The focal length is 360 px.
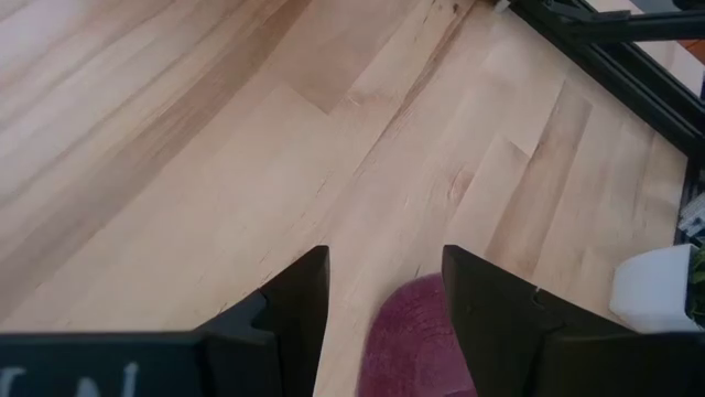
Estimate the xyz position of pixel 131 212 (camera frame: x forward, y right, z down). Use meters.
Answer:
(0.235, -0.149, 0.007)

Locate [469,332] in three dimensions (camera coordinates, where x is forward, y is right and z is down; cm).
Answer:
(8.6, 2.8, 3.2)

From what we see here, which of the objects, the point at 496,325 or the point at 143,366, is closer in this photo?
the point at 143,366

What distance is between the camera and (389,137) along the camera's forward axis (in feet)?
1.03

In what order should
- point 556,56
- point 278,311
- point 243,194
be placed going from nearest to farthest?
point 278,311, point 243,194, point 556,56

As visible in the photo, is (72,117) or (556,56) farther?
(556,56)

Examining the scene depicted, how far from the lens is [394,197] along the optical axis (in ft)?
0.99

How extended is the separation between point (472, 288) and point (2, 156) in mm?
287

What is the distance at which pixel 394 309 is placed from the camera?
254 millimetres

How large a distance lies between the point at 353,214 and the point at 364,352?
0.337 ft

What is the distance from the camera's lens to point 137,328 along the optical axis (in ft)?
0.72

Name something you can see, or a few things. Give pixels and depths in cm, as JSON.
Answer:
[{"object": "white pot", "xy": [655, 289], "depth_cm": 30.1}]

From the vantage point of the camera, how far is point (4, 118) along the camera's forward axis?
0.743 feet

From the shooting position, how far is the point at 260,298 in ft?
0.24

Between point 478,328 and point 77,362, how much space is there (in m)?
0.07

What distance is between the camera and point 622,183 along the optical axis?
399 millimetres

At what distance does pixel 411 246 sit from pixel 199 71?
0.714 feet

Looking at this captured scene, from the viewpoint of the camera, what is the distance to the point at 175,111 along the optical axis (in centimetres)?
26.2
